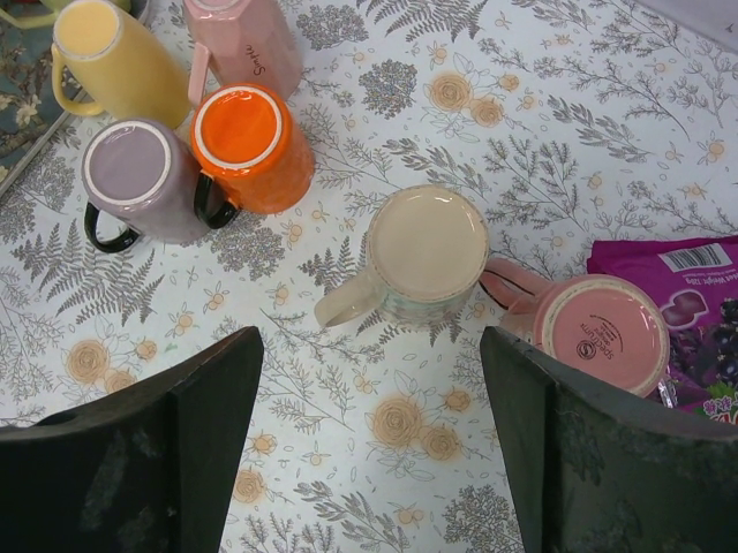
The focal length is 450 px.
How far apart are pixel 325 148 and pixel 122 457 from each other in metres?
0.398

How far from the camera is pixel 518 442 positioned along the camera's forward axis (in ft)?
0.372

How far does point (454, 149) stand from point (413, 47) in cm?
11.5

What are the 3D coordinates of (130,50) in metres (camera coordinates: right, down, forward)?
(-0.196, -0.187, 0.361)

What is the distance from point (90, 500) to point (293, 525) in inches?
14.52

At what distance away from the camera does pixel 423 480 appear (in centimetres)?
38.3

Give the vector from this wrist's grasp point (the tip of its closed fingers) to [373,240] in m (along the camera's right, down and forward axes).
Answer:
(0.001, -0.044, 0.127)

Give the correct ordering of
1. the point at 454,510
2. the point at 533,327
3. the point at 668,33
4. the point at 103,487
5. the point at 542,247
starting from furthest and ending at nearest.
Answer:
the point at 668,33 > the point at 542,247 > the point at 454,510 > the point at 533,327 > the point at 103,487

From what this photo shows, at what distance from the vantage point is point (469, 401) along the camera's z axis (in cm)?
39.1

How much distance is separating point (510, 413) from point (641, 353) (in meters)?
0.206

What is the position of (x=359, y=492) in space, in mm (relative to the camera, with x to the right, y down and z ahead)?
(-12, 180, 384)

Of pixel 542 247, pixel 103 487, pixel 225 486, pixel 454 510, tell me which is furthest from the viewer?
pixel 542 247

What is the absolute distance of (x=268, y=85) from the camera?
0.413 metres

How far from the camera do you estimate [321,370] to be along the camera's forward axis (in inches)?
15.84

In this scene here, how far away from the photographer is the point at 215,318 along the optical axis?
41.5 centimetres

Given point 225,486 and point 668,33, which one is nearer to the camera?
point 225,486

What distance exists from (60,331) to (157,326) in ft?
0.311

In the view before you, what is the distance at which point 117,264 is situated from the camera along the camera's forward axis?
1.406ft

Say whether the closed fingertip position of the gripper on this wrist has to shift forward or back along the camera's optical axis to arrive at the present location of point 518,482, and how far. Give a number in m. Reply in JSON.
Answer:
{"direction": "back", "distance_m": 0.036}

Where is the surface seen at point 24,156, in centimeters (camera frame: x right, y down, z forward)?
(-34.8, -12.5, 44.6)

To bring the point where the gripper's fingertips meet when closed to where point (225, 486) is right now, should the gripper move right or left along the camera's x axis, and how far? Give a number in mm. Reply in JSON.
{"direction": "left", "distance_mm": 36}

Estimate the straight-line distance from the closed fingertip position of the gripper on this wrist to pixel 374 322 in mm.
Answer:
258

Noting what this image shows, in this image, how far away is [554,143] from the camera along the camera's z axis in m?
0.424

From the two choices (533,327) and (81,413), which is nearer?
(81,413)

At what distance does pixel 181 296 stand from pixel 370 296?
0.205 m

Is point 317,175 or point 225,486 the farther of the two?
point 317,175

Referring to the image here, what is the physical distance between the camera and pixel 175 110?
0.432 meters
